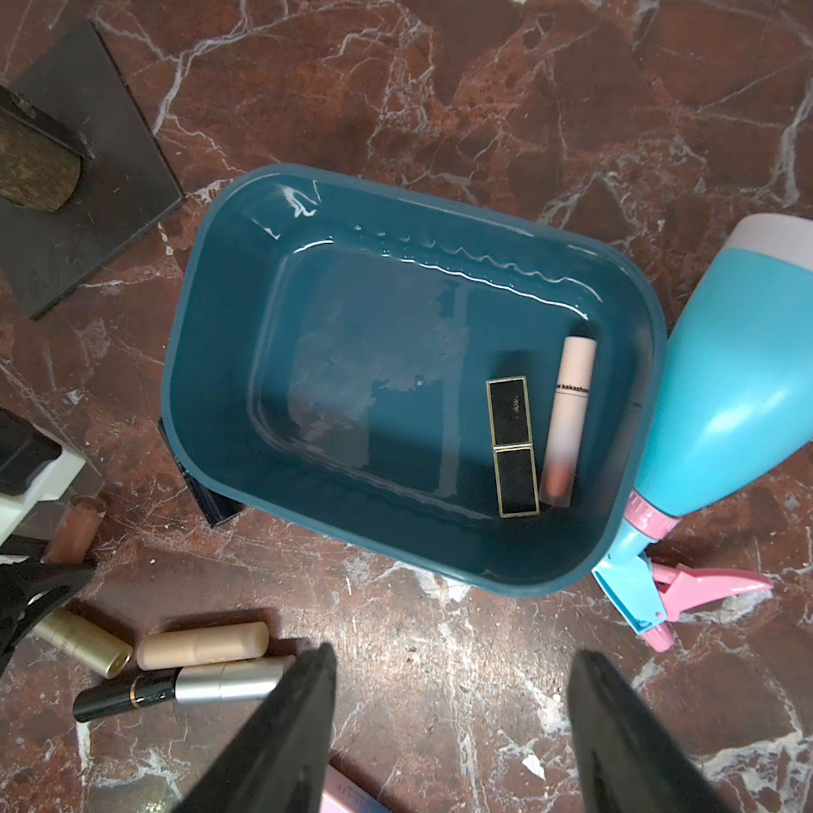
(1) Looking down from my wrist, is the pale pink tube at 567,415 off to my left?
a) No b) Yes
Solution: a
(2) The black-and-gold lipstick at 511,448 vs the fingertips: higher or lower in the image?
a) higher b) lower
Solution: a
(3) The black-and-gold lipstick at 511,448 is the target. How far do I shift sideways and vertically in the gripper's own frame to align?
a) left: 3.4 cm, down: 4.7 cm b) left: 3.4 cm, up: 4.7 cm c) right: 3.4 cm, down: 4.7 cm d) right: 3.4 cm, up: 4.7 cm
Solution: c
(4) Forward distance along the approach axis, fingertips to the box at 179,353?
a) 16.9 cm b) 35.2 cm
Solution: a
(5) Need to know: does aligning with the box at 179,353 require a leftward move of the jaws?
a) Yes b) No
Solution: a
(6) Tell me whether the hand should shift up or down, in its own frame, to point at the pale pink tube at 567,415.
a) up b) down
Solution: b
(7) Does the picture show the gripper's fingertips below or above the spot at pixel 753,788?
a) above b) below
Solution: a
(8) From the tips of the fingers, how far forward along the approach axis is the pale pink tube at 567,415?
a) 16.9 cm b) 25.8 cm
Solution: a
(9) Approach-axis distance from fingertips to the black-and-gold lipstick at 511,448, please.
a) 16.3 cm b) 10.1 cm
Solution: a
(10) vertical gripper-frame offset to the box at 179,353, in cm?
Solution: up: 0.3 cm
